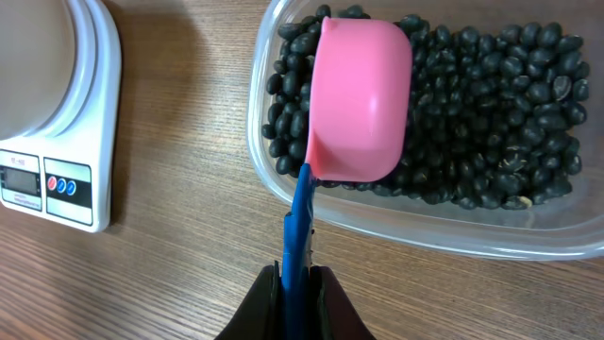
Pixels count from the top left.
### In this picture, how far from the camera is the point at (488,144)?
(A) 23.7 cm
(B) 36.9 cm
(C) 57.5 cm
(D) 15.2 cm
(D)

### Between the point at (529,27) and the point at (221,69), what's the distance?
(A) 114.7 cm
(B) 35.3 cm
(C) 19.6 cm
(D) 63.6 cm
(C)

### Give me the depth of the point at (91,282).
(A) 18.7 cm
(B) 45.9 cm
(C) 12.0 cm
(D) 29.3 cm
(D)

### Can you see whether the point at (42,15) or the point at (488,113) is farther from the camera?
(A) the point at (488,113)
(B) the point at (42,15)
(B)

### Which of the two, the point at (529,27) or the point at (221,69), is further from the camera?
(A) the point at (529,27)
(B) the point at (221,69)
(B)

